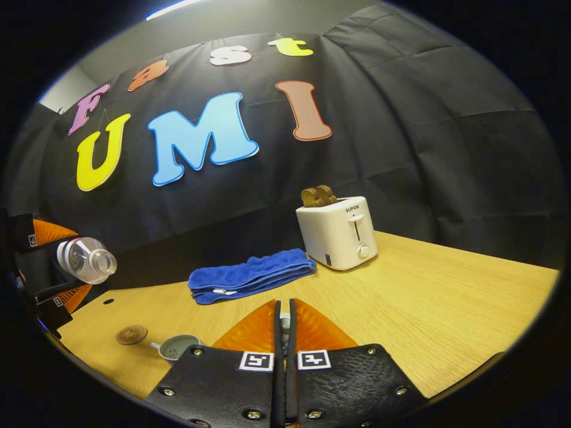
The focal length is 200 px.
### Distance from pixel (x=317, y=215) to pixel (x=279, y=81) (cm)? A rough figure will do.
72 centimetres or so.

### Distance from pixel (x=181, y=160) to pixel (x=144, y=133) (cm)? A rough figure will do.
26 centimetres or so.

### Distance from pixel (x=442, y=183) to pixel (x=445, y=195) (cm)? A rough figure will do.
5 centimetres or so.

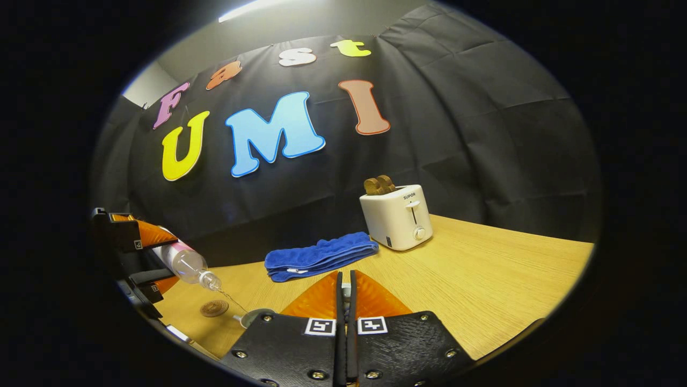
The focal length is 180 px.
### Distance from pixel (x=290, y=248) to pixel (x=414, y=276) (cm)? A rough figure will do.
49 centimetres or so.

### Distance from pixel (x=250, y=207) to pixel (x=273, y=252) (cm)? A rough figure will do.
22 centimetres or so.

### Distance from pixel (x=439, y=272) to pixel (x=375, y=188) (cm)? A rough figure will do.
31 centimetres or so.

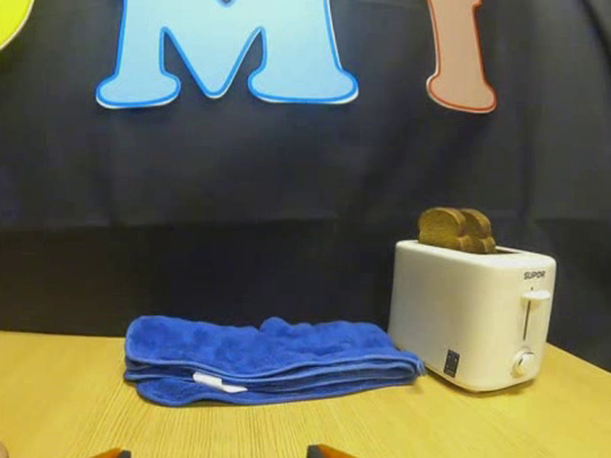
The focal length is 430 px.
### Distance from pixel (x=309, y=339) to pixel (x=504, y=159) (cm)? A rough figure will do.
53 centimetres or so.

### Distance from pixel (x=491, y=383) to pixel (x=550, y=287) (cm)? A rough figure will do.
14 centimetres or so.

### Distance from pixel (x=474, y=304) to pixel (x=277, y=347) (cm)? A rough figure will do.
24 centimetres or so.

